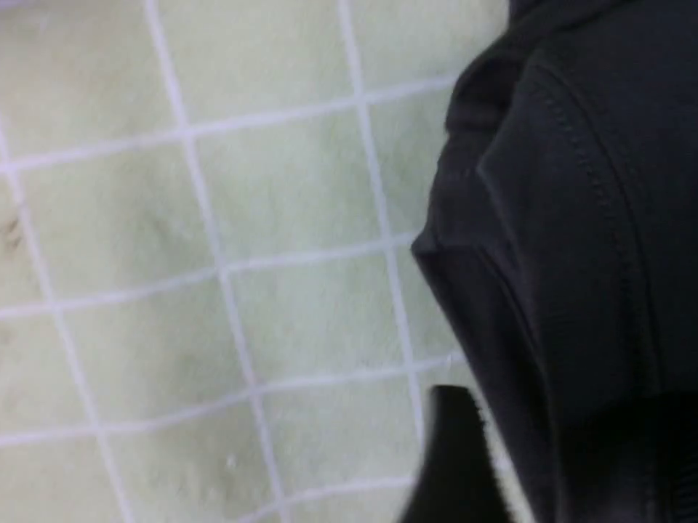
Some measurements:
Question: Which has the lower depth value, pixel column 444, row 380 or pixel column 134, row 127? Reply in plain English.
Answer: Between pixel column 444, row 380 and pixel column 134, row 127, the one more in the foreground is pixel column 134, row 127.

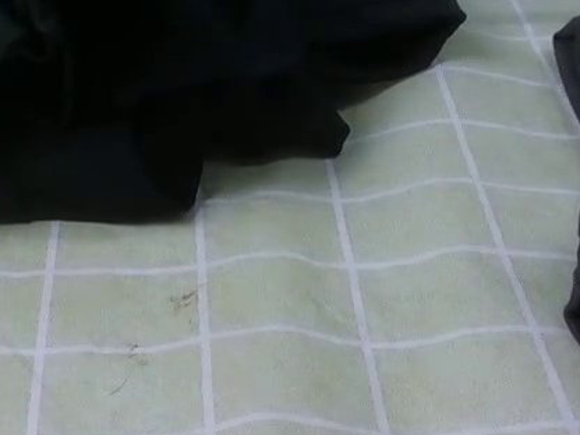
Question: Which has the lower depth value, pixel column 423, row 11 or pixel column 41, row 283? Reply in plain English.
Answer: Between pixel column 423, row 11 and pixel column 41, row 283, the one more in the foreground is pixel column 41, row 283.

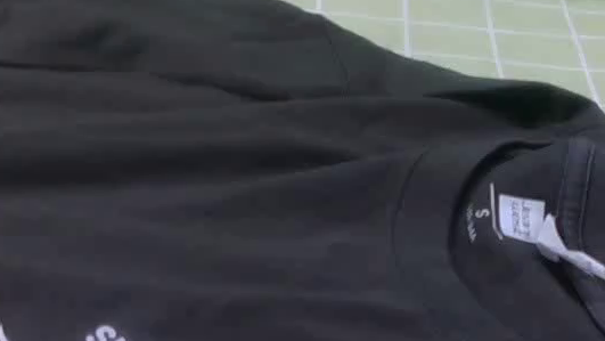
Question: Which has the lower depth value, pixel column 239, row 5 or pixel column 346, row 322? Reply in plain English.
Answer: Between pixel column 239, row 5 and pixel column 346, row 322, the one more in the foreground is pixel column 346, row 322.

